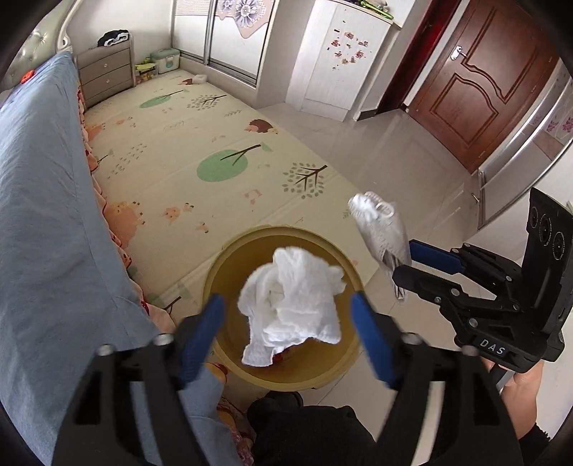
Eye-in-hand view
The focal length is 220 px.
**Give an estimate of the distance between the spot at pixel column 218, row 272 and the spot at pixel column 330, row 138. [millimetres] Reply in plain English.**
Straight-line distance, the spot at pixel column 218, row 272 to the spot at pixel column 330, row 138: 989 millimetres.

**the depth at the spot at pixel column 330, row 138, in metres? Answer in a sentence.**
The distance from the camera to the spot at pixel column 330, row 138 is 1.068 metres.

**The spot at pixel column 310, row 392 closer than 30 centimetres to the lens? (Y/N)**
N.

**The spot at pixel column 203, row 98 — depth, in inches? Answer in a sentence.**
Along the camera's viewing axis, the spot at pixel column 203, row 98 is 39.5 inches out.

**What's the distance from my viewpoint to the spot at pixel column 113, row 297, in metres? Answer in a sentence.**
The range from the camera to the spot at pixel column 113, row 297 is 0.208 metres.

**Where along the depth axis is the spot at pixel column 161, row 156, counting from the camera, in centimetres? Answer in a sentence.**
Looking through the camera, the spot at pixel column 161, row 156 is about 74.0 centimetres away.

